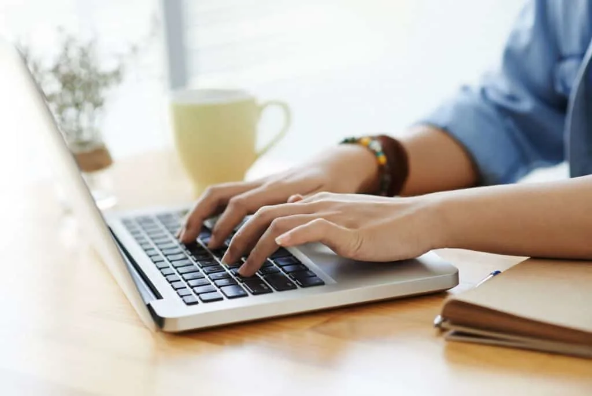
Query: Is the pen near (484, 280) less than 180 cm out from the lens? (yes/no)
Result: Yes
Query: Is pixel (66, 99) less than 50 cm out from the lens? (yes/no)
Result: No
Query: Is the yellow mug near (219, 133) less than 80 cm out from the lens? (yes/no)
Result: No
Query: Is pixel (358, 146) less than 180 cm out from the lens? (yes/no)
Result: Yes
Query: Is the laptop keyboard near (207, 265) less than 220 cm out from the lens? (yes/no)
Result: Yes
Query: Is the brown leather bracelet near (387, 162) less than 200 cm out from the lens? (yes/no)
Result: Yes
